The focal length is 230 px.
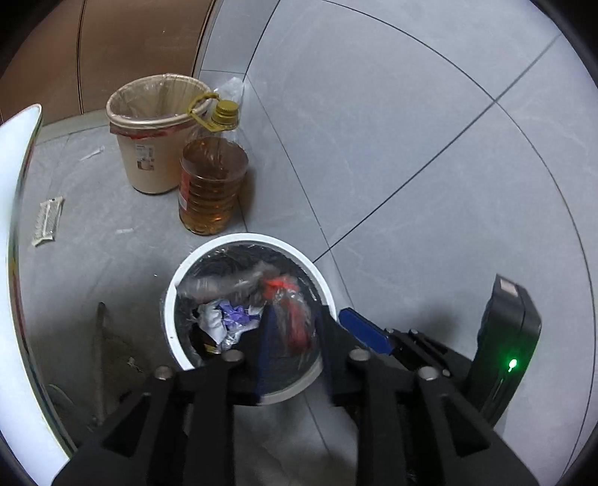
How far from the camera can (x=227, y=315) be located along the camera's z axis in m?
0.441

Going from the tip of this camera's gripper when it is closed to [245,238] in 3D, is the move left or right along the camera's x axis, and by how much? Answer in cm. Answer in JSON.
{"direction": "left", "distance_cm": 7.5}

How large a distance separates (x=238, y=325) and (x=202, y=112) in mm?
426

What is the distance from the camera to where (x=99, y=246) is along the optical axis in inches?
17.25

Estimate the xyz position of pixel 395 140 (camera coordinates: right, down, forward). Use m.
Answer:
(0.110, -0.123, 0.216)

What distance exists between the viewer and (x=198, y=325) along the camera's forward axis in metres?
0.398

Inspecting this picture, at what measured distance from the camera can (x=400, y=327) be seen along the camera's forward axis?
0.825 ft

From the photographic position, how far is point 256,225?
58.5cm

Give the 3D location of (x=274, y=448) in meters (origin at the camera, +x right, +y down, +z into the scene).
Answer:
(-0.052, 0.485, 0.411)

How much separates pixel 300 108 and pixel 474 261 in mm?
355

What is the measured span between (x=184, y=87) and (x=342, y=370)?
0.709m

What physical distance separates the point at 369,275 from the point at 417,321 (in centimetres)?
8.9

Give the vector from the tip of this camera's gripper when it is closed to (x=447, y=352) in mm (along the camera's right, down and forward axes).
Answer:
(129, 51, 20)

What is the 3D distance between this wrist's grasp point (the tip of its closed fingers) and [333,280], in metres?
0.230

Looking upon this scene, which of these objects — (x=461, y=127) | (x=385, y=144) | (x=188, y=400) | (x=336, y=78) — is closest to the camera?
(x=188, y=400)

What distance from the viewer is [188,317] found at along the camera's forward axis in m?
0.307

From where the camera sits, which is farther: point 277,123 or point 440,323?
point 277,123

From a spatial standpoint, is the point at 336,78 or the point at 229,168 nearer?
the point at 336,78

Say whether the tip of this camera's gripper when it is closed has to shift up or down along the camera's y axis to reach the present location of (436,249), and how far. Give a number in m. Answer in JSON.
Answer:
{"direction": "up", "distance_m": 0.037}

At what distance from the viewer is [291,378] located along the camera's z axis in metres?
0.294

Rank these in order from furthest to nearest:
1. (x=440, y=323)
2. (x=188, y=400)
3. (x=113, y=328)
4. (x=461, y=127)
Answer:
(x=113, y=328) → (x=440, y=323) → (x=461, y=127) → (x=188, y=400)

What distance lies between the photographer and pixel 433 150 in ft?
0.592

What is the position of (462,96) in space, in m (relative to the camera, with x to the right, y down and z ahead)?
(0.156, -0.145, 0.134)

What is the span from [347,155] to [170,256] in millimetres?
476

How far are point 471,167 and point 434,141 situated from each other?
0.048 meters

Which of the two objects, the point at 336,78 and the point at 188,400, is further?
the point at 336,78

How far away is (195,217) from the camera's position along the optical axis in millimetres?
520
